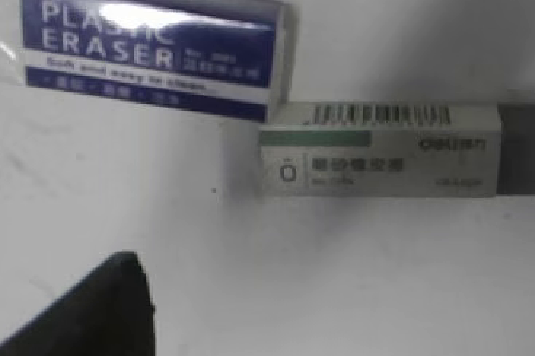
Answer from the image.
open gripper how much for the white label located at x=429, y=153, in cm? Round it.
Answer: Maybe 2 cm.
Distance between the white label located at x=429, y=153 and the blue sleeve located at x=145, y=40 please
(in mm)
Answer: Around 56 mm.
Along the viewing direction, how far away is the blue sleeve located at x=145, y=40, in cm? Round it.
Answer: Close to 13 cm.
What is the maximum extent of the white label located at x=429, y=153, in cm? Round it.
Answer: 5 cm.
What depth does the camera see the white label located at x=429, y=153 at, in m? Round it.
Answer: 0.14 m from the camera.
